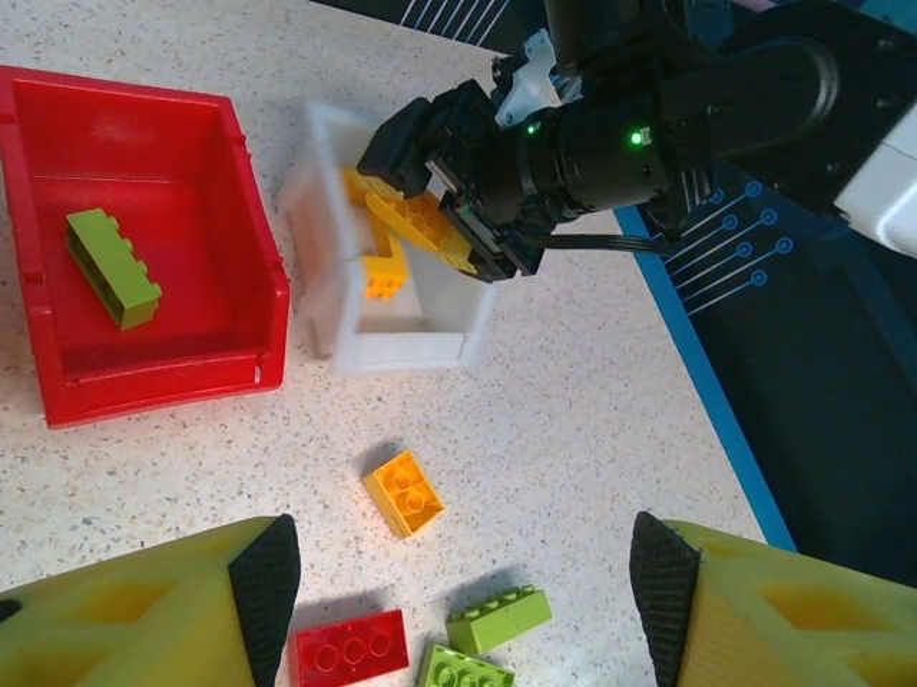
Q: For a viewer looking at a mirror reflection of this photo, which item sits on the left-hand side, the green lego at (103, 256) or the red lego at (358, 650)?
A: the red lego
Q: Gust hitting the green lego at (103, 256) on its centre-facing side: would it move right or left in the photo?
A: left
